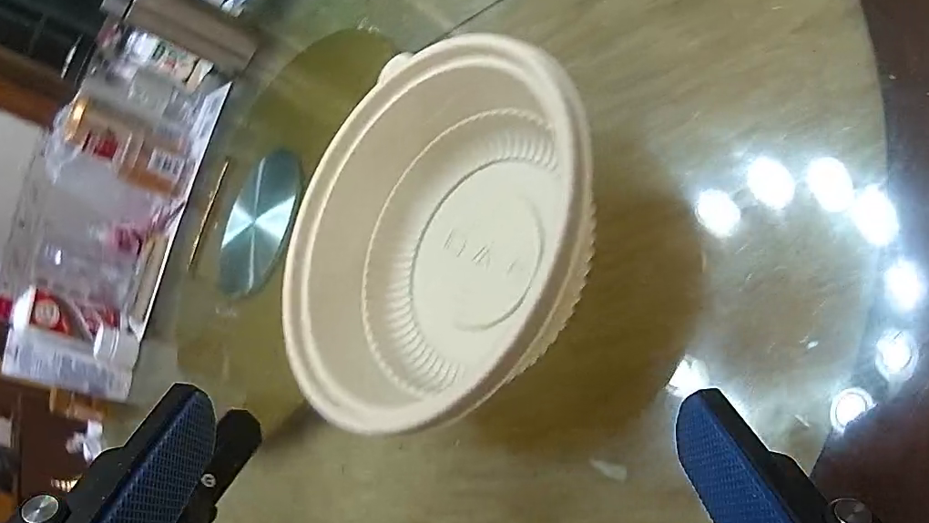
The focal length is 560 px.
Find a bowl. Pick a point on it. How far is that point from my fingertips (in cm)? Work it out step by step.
Where the fingertips would meet: at (449, 396), depth: about 12.9 cm
Bowl: at (439, 251), depth: about 24.7 cm
Forward = object depth - fingertip depth = 24.7 - 12.9 = 11.8 cm
Right of the fingertips: about -0.3 cm
Down from the fingertips: about -3.2 cm
Straight-line distance = sqrt(forward^2 + right^2 + down^2) = sqrt(11.8^2 + (-0.3)^2 + (-3.2)^2) = 12.2 cm
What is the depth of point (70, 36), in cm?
147.0
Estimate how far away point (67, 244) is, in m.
0.575
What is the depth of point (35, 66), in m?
1.428
